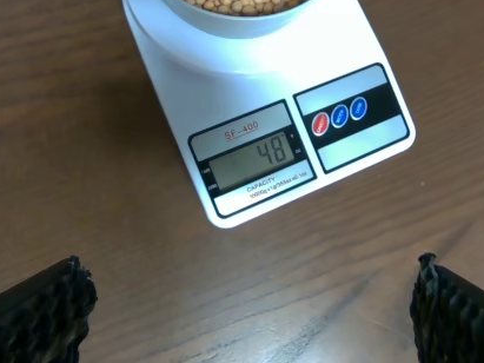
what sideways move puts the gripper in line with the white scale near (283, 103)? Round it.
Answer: About 2 cm right, I think.
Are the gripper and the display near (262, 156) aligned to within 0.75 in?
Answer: No.
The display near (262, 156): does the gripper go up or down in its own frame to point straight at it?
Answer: Go down.
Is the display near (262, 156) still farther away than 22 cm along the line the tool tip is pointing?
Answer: No.
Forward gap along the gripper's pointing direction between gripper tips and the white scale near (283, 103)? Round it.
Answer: Approximately 17 cm.
